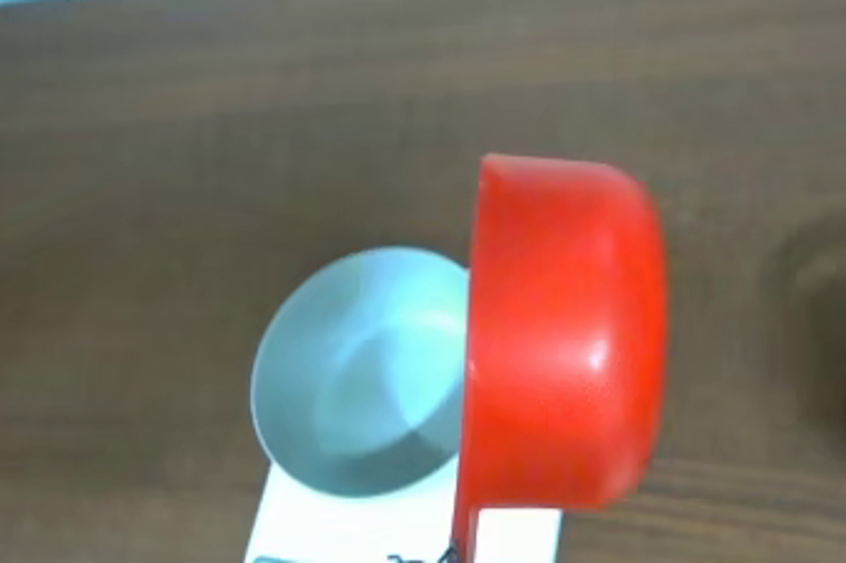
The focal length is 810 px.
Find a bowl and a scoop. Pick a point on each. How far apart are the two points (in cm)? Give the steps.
Bowl: at (360, 348), depth: about 41.8 cm
Scoop: at (564, 375), depth: about 9.4 cm
Offset in the image plane: about 6.9 cm
Depth offset = 41.8 - 9.4 = 32.4 cm
Total distance = sqrt(offset in the image plane^2 + depth offset^2) = sqrt(6.9^2 + 32.4^2) = 33.1 cm
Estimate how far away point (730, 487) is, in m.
0.378
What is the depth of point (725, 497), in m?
0.377
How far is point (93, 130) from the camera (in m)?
0.621
